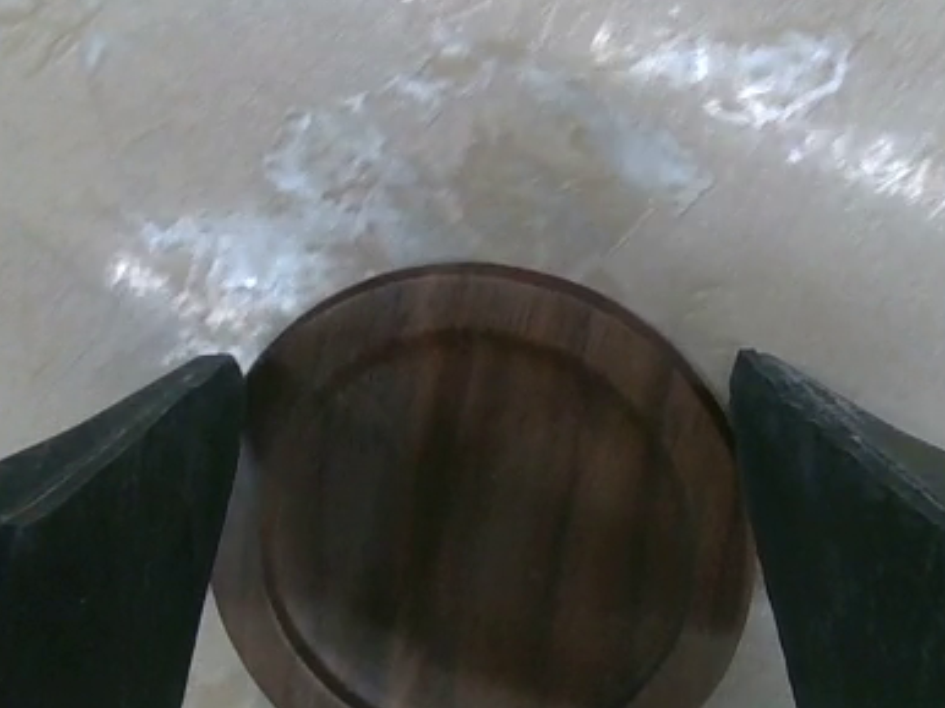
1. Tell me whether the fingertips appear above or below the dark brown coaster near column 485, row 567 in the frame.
above
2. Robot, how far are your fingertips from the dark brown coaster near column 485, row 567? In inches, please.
1.3 in
